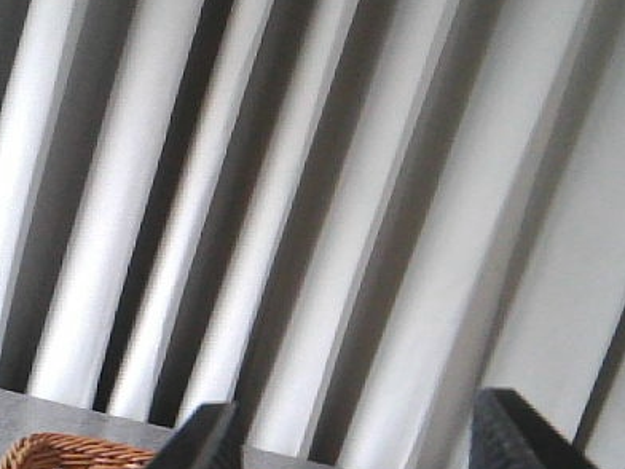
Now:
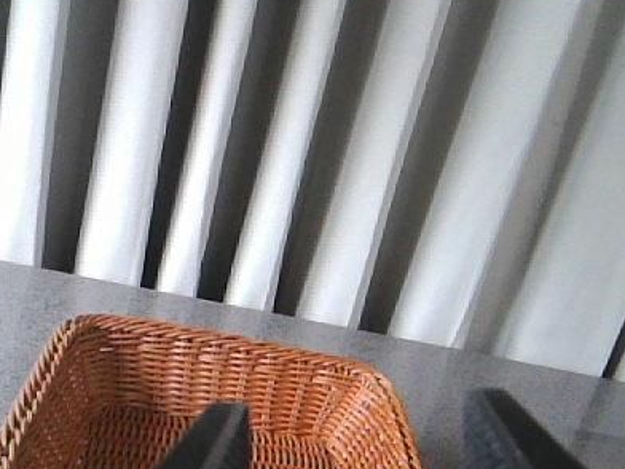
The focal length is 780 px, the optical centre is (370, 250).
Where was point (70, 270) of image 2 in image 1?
[23, 390]
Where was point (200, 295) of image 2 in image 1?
[151, 421]
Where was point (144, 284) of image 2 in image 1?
[95, 408]
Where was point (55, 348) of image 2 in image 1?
[8, 465]
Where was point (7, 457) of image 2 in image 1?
out of view
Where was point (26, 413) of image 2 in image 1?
out of view
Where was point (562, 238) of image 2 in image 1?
[507, 375]
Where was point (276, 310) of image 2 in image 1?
hidden
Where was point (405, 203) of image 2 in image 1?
[359, 335]
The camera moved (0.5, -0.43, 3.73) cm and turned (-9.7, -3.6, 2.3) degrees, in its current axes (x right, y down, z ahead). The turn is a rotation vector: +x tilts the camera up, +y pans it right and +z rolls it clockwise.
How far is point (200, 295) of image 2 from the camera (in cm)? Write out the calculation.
Same point in image 1: (151, 421)
Lens distortion: small
Without the rotation = (151, 421) rotated by (9.7, 3.6, -2.3) degrees = (212, 292)
Shift in x = 212 - 200 = 12 px
Pixels from centre = 212 - 370 = -158 px
Depth = (focal length * move right - pixels from centre * move ahead) / shift = (780 * 0.5 - (-158) * 3.73) / 12 = (390 - (-589.34)) / 12 = 979.34 / 12 = 81.6 cm
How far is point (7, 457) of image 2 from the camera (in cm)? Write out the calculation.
Same point in image 1: out of view, so can't triangulate
Depth by eye ~ 40.1 cm
